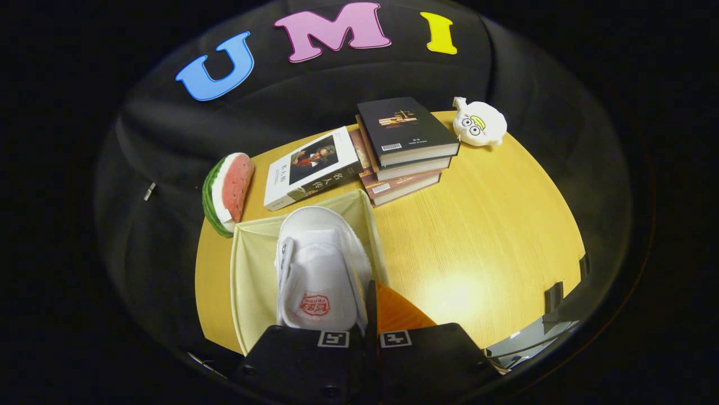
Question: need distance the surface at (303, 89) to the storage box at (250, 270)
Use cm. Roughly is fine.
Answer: 64 centimeters.

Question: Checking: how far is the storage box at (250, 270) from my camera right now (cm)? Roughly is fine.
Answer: 23 centimeters.

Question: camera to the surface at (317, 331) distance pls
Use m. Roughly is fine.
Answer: 0.07 meters.

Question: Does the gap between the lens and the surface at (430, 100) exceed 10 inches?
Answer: Yes.

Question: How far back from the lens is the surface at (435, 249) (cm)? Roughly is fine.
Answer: 32 centimeters.

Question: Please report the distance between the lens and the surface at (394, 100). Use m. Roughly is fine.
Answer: 0.43 meters.

